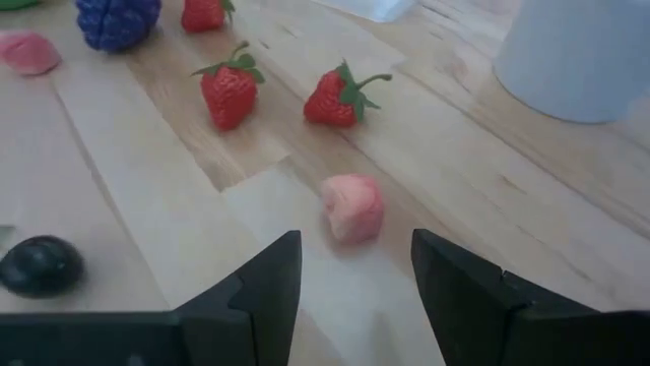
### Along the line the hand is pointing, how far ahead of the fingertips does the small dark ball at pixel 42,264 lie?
9 millimeters along the approach axis.

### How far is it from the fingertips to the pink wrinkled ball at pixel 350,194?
40 millimeters from the fingertips.

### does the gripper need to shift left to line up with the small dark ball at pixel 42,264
yes

